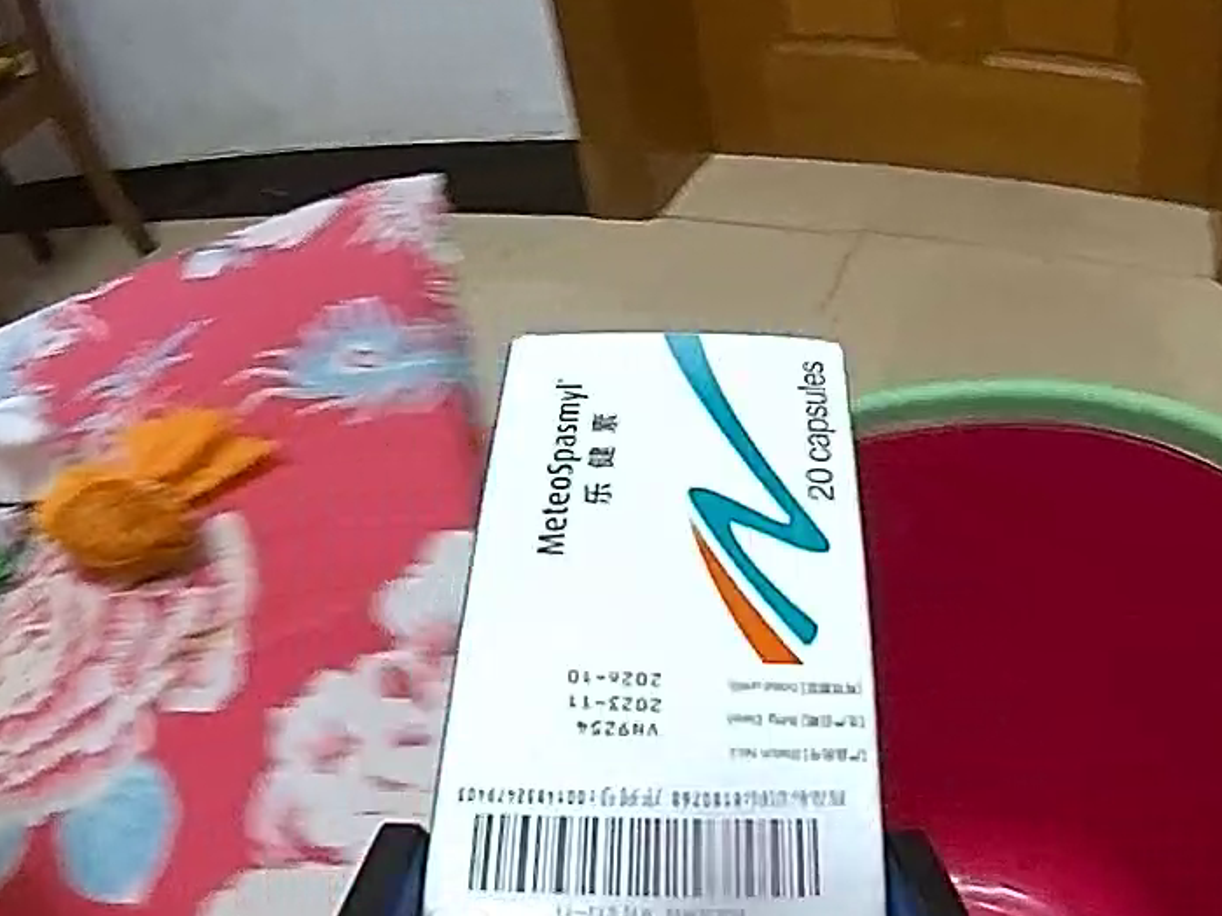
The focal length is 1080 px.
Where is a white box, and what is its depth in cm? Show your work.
Location: (659, 749)
Opposite edges: (459, 654), (870, 661)
Apparent size = sqrt((870 - 459)^2 + (661 - 654)^2) = 411 px
Physical size ≈ 4.8 cm
Depth = focal length * physical size / apparent size = 1080 * 4.8 / 411 = 12.6 cm
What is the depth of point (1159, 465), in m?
0.289
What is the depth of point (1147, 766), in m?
0.357
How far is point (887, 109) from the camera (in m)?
1.435
